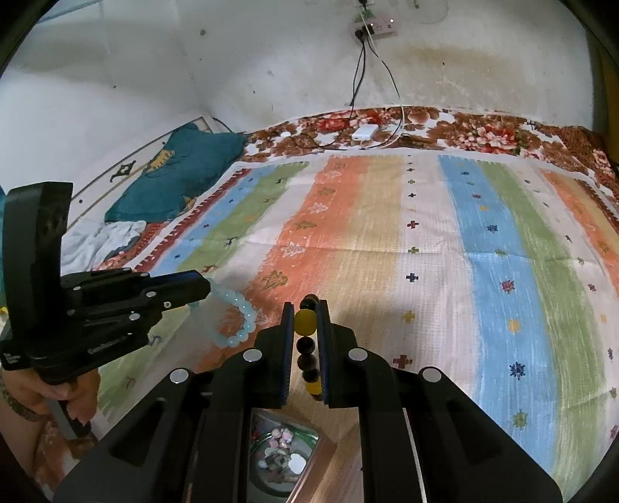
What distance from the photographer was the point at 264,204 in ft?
1.81

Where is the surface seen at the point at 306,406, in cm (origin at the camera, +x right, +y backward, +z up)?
(-0.2, -20.1, -15.1)

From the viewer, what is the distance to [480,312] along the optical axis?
0.22 meters

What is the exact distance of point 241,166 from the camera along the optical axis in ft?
2.74

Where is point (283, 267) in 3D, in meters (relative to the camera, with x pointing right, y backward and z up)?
(-0.038, -0.367, -0.022)

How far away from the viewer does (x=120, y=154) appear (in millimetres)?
720

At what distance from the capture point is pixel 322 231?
0.42 m

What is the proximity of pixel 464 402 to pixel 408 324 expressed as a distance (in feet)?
0.68

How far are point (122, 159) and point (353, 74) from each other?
1.04 m

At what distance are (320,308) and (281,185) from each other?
548mm

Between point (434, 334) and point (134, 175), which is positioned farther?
point (134, 175)

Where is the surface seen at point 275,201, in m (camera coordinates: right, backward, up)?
(-0.078, -0.549, 0.122)

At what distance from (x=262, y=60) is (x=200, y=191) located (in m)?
0.72

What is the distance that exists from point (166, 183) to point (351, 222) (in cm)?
64.9

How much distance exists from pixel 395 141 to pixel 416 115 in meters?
0.21

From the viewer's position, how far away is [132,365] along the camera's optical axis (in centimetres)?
26.3

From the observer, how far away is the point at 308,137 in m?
0.87

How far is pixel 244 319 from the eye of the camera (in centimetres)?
30.3

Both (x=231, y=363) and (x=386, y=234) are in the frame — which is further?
(x=386, y=234)

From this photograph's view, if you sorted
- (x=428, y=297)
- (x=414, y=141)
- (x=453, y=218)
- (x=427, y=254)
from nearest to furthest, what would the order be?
1. (x=428, y=297)
2. (x=427, y=254)
3. (x=453, y=218)
4. (x=414, y=141)

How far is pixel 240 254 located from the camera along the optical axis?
0.42 metres

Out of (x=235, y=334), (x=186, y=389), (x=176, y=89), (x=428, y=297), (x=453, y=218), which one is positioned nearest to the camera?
(x=186, y=389)
